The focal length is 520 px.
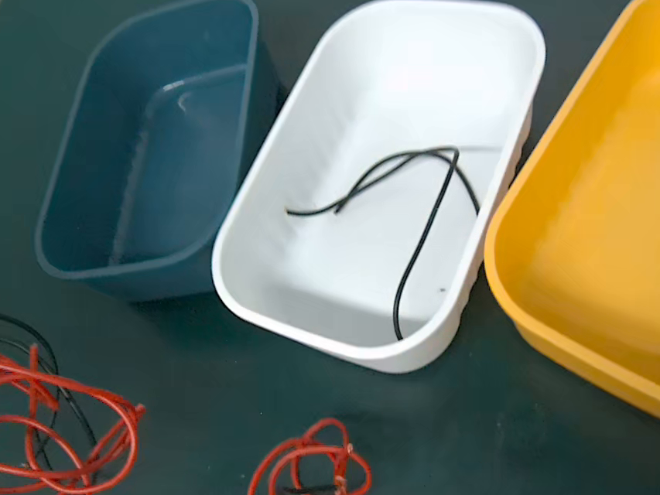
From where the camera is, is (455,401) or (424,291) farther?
(424,291)

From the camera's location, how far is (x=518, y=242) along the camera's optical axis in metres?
0.304

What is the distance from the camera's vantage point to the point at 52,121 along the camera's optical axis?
0.603 meters

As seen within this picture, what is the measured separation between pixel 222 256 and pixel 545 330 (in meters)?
0.200

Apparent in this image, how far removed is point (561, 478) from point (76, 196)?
407 millimetres

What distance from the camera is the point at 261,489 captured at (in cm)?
32.4

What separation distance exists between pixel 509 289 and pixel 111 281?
267 mm

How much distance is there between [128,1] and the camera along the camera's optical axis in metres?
0.663

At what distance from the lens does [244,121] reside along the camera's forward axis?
1.281ft

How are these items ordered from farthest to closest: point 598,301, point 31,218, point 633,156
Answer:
1. point 31,218
2. point 633,156
3. point 598,301

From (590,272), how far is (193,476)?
0.287 meters

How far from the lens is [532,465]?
0.895 ft

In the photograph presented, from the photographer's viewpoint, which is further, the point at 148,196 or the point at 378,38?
the point at 148,196

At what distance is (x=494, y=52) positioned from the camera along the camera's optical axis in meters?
0.377

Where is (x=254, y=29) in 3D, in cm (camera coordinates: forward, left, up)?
(43.6, 5.4, 15.5)

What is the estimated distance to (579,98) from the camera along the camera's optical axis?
0.303 meters

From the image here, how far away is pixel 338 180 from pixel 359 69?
83 mm

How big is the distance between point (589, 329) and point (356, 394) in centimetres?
14.9

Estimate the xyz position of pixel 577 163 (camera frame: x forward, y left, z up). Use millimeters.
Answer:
(332, -162, 50)

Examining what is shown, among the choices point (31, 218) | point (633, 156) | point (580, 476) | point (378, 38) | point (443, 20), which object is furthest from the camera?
point (31, 218)

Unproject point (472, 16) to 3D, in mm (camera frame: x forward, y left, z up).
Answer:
(371, -100, 146)

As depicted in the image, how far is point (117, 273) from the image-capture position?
1.199 ft
